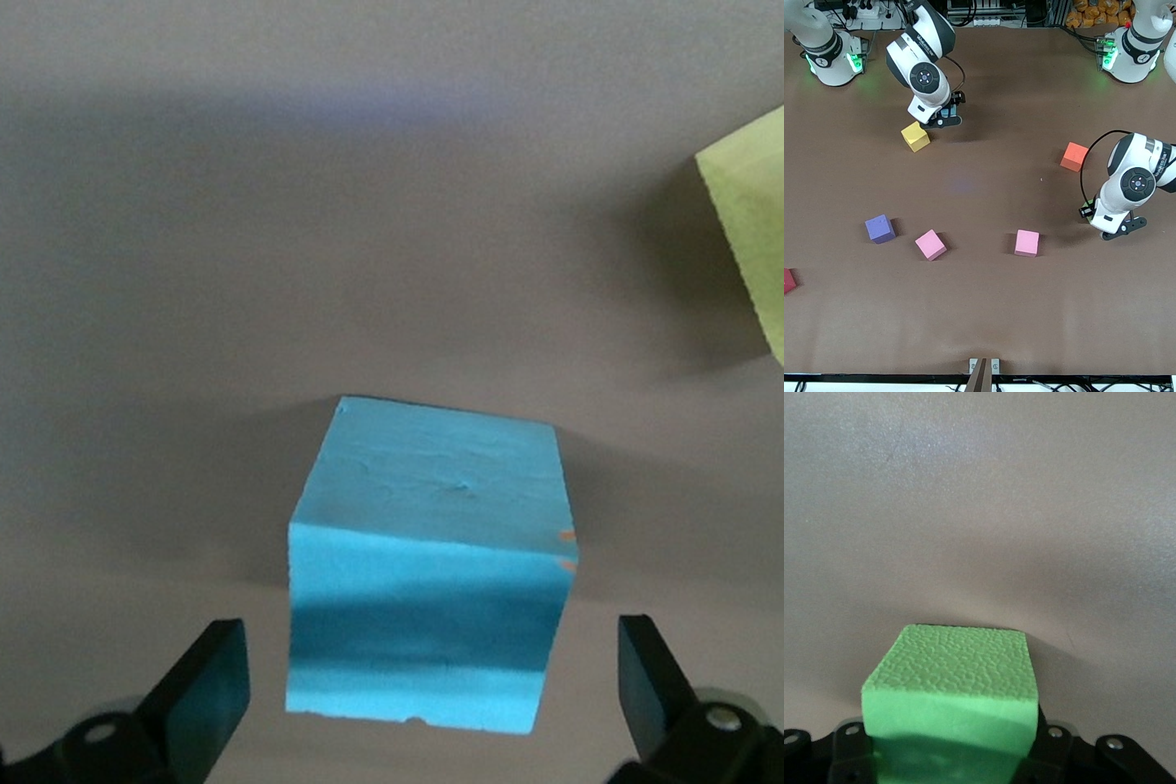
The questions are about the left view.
Input: will need to grip the light blue block near (427,564), how wide is it
Tell me briefly.
Output: About 5.8 centimetres.
Input: I'd like the distance from the camera to the light blue block near (427,564). Tell me briefly.
Output: Close to 12.8 centimetres.
